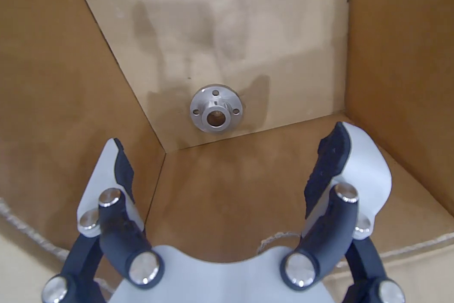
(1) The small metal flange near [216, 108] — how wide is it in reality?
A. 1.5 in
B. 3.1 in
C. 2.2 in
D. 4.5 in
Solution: C
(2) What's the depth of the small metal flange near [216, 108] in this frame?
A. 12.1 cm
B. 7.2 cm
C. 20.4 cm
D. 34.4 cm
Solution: C
